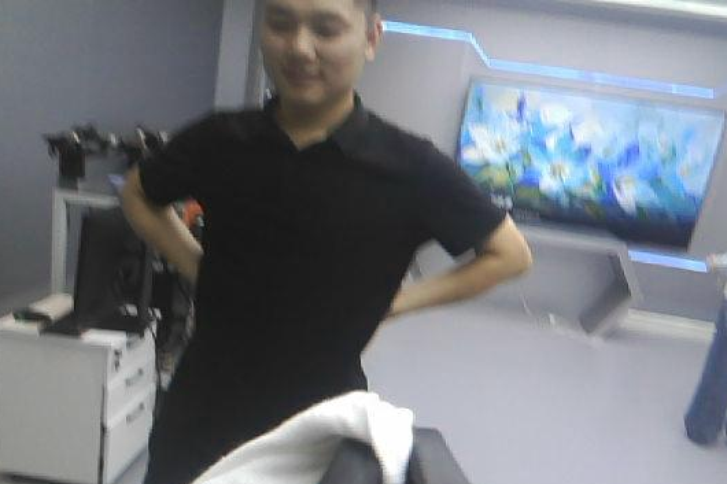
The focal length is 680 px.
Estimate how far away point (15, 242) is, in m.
2.639
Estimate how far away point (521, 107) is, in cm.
393.0
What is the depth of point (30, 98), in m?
2.531
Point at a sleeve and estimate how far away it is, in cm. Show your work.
Pixel: (458, 215)
Endpoints: (421, 180), (485, 240)
Size in pixels = √((485 - 421)² + (240 - 180)²) = 88 px
Actual size ≈ 12.8 cm
Depth = focal length × actual size / size in pixels = 680 × 12.8 / 88 = 98.9 cm
